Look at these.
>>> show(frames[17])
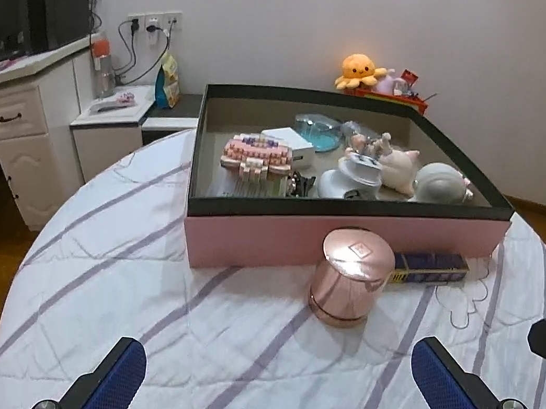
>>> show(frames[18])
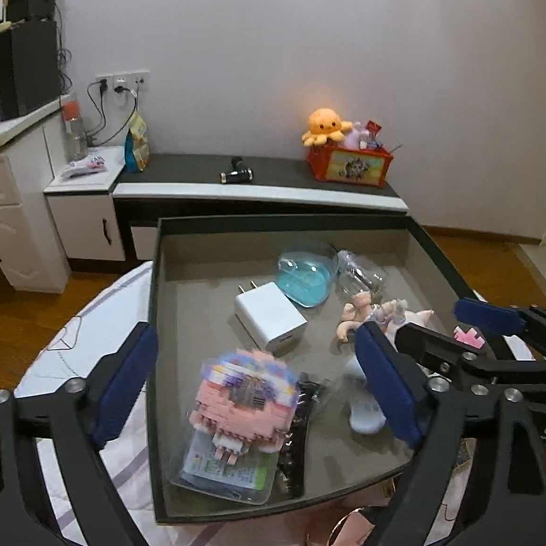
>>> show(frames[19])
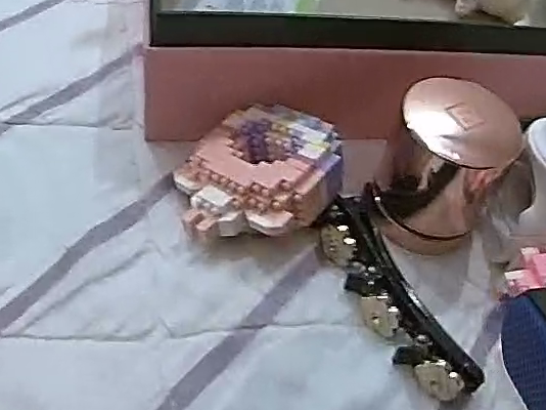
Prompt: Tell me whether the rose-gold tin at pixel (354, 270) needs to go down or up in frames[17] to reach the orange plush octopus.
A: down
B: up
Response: B: up

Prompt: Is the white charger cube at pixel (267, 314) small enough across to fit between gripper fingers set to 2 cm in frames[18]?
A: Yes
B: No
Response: B: No

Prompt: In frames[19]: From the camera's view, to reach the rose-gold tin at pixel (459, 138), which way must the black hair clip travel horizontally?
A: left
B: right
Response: B: right

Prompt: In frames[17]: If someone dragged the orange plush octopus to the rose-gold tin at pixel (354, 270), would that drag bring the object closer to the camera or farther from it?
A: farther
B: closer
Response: B: closer

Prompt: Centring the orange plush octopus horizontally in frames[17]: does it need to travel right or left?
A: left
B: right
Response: A: left

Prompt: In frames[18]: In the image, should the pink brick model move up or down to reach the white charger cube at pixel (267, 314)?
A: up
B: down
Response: A: up

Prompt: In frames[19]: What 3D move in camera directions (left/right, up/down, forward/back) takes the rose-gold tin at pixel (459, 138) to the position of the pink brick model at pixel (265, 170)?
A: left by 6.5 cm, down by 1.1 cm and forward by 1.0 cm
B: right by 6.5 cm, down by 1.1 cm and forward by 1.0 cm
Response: A: left by 6.5 cm, down by 1.1 cm and forward by 1.0 cm

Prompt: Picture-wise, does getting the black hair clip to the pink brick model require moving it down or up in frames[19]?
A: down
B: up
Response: B: up

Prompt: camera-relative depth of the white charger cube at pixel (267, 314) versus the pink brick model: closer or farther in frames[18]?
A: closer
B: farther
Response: B: farther

